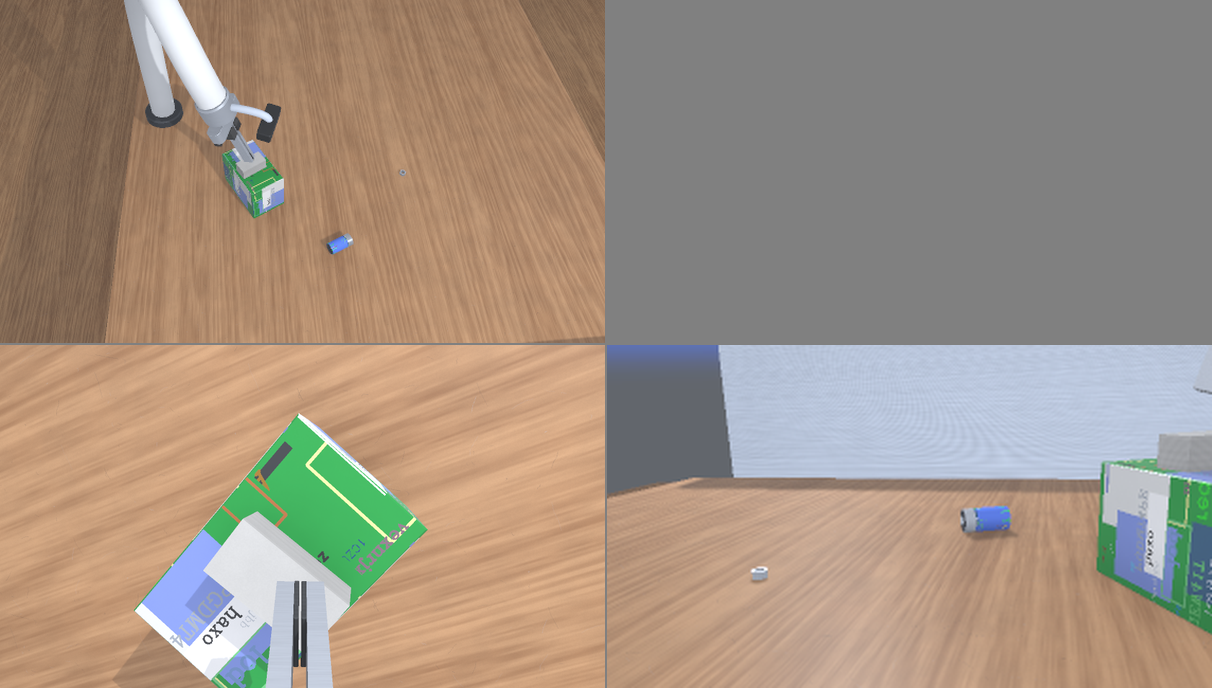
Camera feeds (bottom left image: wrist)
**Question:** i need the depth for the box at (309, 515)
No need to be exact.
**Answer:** 19 cm

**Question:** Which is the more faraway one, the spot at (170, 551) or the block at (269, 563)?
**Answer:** the spot at (170, 551)

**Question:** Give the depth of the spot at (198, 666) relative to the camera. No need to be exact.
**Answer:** 21 cm

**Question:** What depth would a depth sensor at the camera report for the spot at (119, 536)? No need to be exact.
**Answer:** 30 cm

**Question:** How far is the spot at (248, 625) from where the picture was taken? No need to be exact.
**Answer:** 20 cm

